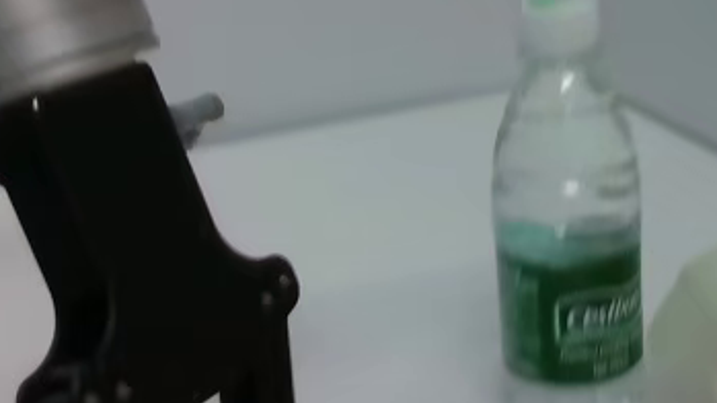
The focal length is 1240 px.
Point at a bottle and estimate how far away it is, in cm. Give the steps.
Location: (565, 155)
Edges: (494, 219), (639, 216)
Apparent size = sqrt((639 - 494)^2 + (219 - 216)^2) = 145 px
True size ≈ 5.7 cm
Distance from the camera = focal length * true size / apparent size = 1240 * 5.7 / 145 = 48.7 cm
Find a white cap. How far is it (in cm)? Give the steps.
Location: (559, 21)
Edges: (522, 23), (598, 23)
Apparent size = 598 - 522 = 76 px
True size ≈ 2.8 cm
Distance from the camera = focal length * true size / apparent size = 1240 * 2.8 / 76 = 45.7 cm
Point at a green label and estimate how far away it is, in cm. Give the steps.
Location: (570, 307)
Edges: (502, 310), (639, 310)
Apparent size = 639 - 502 = 137 px
True size ≈ 5.5 cm
Distance from the camera = focal length * true size / apparent size = 1240 * 5.5 / 137 = 49.8 cm
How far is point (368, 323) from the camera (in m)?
0.614
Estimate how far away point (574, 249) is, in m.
0.478
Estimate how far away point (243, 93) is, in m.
0.893
